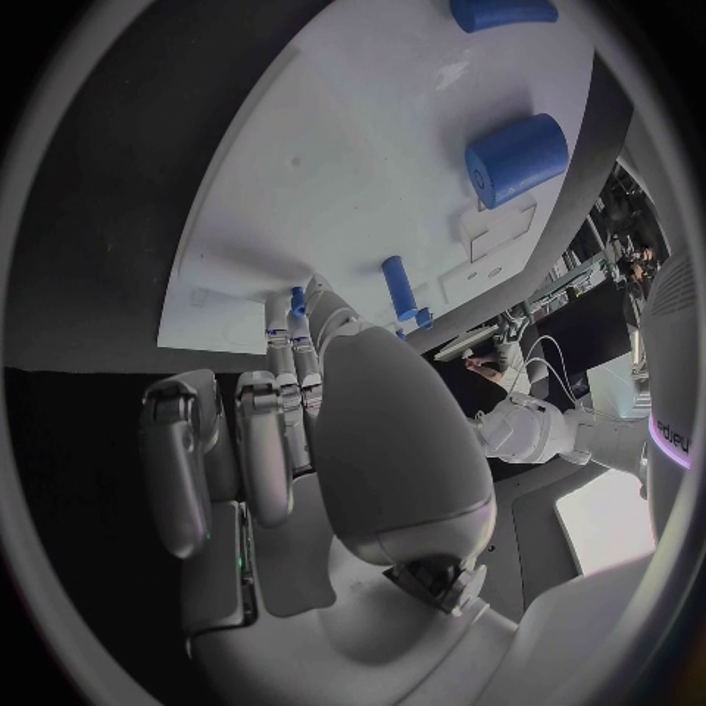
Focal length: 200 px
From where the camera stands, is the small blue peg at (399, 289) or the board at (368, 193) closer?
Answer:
board
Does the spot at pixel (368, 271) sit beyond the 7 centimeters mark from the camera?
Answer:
Yes.
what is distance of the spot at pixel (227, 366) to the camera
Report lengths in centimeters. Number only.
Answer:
24.5
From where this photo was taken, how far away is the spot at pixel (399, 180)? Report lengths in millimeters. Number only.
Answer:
92
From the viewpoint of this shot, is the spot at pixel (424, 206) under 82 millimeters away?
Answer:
No.
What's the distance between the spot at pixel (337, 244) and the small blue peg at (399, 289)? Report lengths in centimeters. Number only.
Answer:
4.9
